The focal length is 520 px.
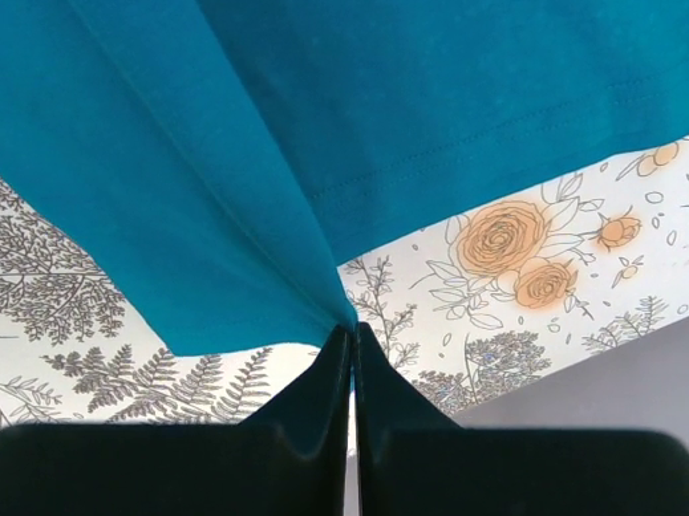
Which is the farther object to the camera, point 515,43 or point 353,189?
point 353,189

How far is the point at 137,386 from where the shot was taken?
0.230 metres

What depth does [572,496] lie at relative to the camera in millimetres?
30

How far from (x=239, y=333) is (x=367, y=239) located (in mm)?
66

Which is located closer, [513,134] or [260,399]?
[260,399]

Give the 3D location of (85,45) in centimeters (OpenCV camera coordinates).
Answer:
(-6.9, -5.7, 13.8)

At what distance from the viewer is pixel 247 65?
150 mm

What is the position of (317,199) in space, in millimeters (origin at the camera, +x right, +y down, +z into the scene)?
(-9, -21, 184)

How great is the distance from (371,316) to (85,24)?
151mm

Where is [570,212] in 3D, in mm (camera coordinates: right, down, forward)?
(93, -19, 211)

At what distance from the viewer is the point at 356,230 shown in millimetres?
195

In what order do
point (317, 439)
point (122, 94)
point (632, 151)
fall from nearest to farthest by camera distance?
point (317, 439)
point (122, 94)
point (632, 151)

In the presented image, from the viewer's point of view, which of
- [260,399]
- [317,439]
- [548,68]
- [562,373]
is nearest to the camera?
[317,439]

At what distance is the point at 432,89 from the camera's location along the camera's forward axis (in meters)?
0.165

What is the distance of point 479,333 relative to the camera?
25.1cm

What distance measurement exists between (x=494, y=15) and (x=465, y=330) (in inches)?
5.65

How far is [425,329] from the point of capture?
0.242 m

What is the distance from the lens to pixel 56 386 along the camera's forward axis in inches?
8.71

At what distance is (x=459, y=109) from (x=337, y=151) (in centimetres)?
4.3

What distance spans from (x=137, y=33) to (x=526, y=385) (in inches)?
10.11

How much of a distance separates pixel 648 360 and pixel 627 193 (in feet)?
0.476

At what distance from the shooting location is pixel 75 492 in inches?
1.23

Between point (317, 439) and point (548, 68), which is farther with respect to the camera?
point (548, 68)
